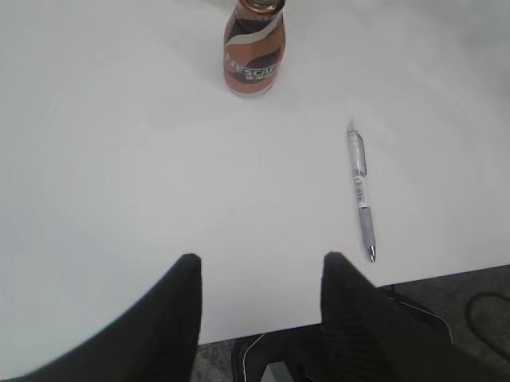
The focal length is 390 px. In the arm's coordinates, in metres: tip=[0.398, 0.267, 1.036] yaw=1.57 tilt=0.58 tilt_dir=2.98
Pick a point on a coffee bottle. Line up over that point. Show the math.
Coffee bottle: at (253, 41)
Where the gripper would land: (230, 266)
Offset right in the image ≈ 0.012 m
Offset up in the image ≈ 0.185 m
Image right, in the arm's axes = (cos(yaw), sin(yaw)) = (cos(1.57), sin(1.57)) = (0.001, 1.000)
Image up, in the arm's axes = (-sin(yaw), cos(yaw)) = (-1.000, 0.001)
Move = offset right · image right + offset up · image up = 0.012 · (0.001, 1.000) + 0.185 · (-1.000, 0.001) = (-0.185, 0.012) m
Goal = tip + move = (0.398, 0.267) + (-0.185, 0.012) = (0.213, 0.279) m
Distance to move = √((-0.185)² + 0.012²) = 0.185 m
Lined up before the move (within 0.02 m)? 0.185 ≥ 0.02, so no
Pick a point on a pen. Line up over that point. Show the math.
Pen: at (356, 147)
Where the gripper would land: (230, 266)
Offset right in the image ≈ 0.131 m
Offset up in the image ≈ 0.124 m
Image right, in the arm's axes = (cos(yaw), sin(yaw)) = (cos(1.57), sin(1.57)) = (0.001, 1.000)
Image up, in the arm's axes = (-sin(yaw), cos(yaw)) = (-1.000, 0.001)
Move = offset right · image right + offset up · image up = 0.131 · (0.001, 1.000) + 0.124 · (-1.000, 0.001) = (-0.124, 0.131) m
Goal = tip + move = (0.398, 0.267) + (-0.124, 0.131) = (0.274, 0.398) m
Distance to move = √((-0.124)² + 0.131²) = 0.180 m
Lined up before the move (within 0.02 m)? 0.180 ≥ 0.02, so no
